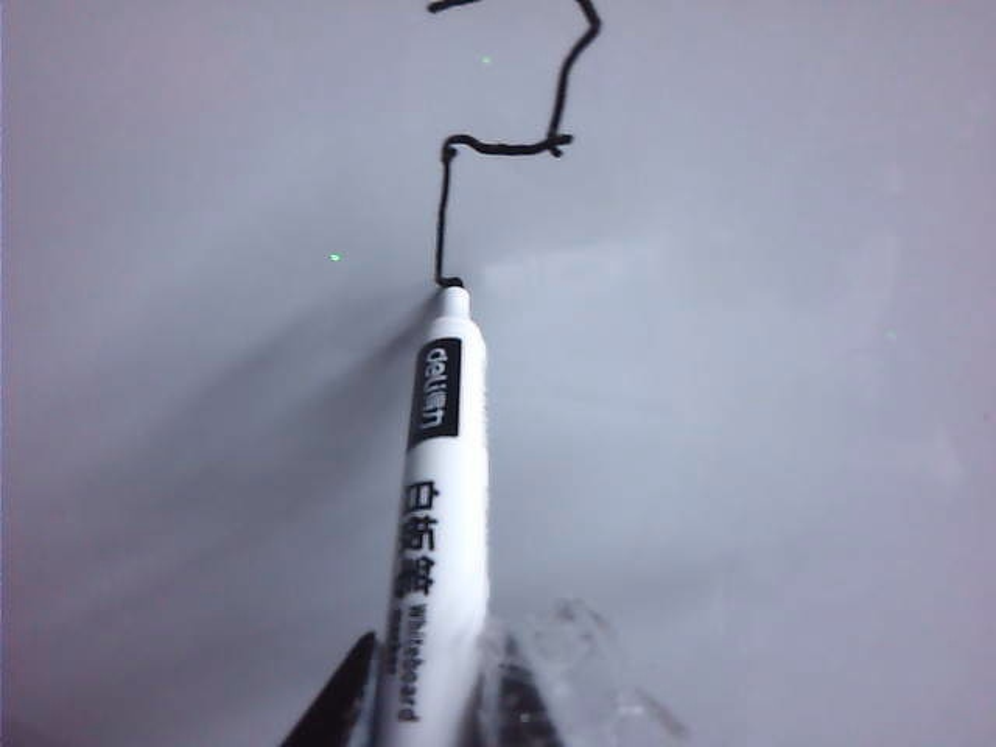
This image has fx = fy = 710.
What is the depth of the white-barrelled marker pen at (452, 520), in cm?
10.7
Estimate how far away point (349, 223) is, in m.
0.158
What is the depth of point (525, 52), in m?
0.132
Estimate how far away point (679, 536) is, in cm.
17.8
